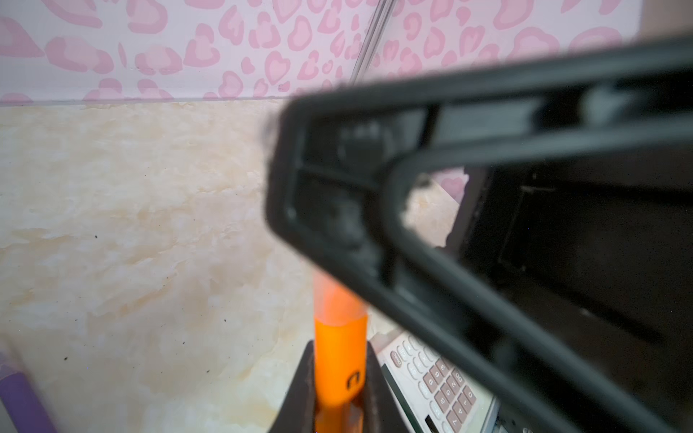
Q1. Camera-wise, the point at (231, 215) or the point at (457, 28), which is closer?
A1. That would be the point at (231, 215).

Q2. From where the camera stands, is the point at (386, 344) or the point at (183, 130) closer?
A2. That would be the point at (386, 344).

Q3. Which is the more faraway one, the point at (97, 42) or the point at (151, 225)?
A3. The point at (97, 42).

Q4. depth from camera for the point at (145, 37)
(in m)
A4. Around 0.418 metres.

